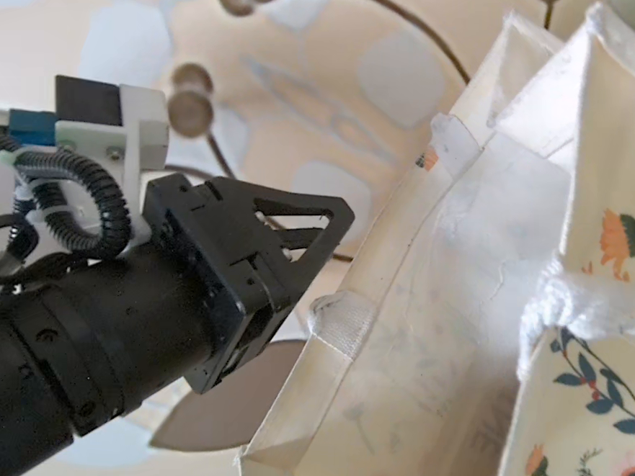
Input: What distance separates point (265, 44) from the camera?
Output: Looks like 337mm.
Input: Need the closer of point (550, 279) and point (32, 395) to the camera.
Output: That's point (550, 279).
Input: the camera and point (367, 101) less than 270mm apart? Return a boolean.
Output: false
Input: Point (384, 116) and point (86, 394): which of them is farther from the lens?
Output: It's point (384, 116).
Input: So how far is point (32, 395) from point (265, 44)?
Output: About 227mm.
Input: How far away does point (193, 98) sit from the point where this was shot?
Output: Somewhere near 345mm.
